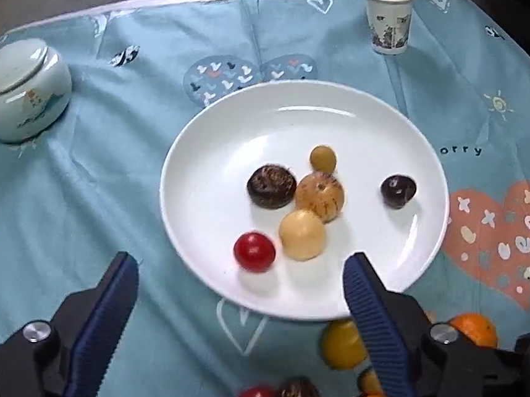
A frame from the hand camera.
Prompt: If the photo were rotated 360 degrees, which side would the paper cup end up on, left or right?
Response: Right

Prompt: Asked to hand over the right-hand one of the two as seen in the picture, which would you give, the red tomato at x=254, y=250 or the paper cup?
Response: The paper cup

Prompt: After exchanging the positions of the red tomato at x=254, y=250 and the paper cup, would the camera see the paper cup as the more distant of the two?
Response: No

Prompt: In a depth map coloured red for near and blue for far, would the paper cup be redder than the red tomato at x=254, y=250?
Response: No

